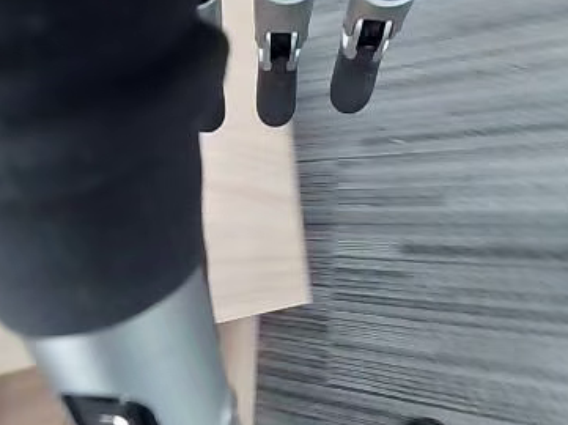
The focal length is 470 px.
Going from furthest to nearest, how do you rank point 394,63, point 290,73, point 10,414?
point 394,63 → point 10,414 → point 290,73

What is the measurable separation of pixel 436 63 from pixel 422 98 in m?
0.048

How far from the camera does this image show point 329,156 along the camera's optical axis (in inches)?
28.81

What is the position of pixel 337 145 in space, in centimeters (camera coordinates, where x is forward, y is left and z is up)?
(72.7, -7.7, 9.9)

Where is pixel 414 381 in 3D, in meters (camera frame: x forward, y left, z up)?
(0.635, -0.167, -0.220)

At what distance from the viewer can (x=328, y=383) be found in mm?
685

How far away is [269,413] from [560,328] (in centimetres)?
40.1

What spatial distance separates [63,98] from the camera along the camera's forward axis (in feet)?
0.148

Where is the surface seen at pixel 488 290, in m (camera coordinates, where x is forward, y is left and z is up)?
(0.612, -0.246, -0.096)

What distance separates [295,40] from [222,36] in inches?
4.03

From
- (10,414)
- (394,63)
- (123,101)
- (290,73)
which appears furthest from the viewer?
(394,63)

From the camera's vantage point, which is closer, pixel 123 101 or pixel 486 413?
pixel 123 101

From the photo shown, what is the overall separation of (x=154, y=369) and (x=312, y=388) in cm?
67.9

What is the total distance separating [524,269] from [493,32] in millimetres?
300

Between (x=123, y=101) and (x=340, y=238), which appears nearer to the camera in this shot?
(x=123, y=101)

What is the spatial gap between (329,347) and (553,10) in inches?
19.99

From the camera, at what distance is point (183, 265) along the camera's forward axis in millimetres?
61

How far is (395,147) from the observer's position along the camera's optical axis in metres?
0.687

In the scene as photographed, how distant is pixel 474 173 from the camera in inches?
25.07

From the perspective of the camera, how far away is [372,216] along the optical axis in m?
0.689

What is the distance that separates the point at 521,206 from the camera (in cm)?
60.8

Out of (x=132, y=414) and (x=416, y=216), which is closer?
(x=132, y=414)

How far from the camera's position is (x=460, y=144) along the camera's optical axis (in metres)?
0.648
